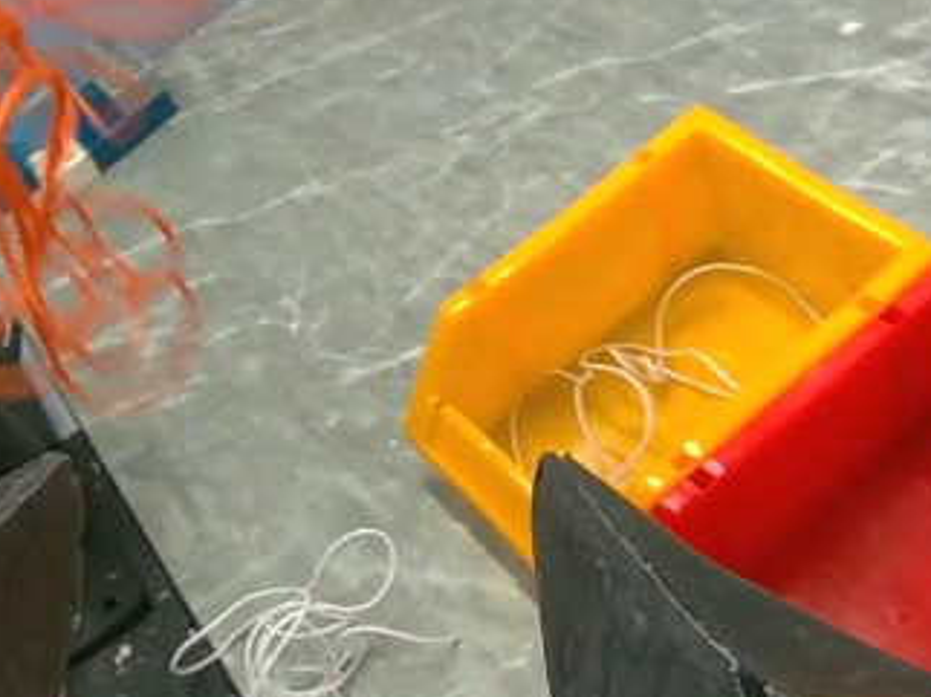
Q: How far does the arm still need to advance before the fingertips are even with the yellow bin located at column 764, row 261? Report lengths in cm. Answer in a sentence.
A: The forward offset of the yellow bin located at column 764, row 261 from the gripper's fingertips along the gripper's pointing direction is 26.2 centimeters.
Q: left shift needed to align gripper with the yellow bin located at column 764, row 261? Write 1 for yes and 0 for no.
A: 0
